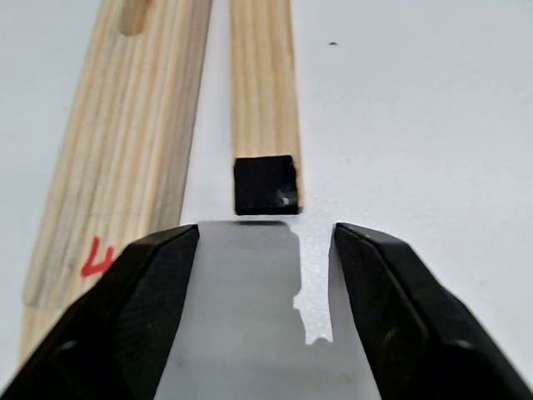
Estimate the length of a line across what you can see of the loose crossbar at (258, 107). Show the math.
Real size: about 2.4 cm
Endpoints: (232, 108), (297, 106)
Size in pixels = sqrt((297 - 232)^2 + (108 - 106)^2) = 65 px
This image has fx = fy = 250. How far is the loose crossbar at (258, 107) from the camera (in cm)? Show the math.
Distance from the camera = focal length * real size / size in pixels = 250 * 2.4 / 65 = 9.2 cm
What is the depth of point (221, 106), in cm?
10.8
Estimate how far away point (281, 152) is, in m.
0.088
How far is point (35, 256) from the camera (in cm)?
8.1
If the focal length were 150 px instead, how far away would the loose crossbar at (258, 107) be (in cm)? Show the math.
Distance from the camera = focal length * real size / size in pixels = 150 * 2.4 / 65 = 5.5 cm
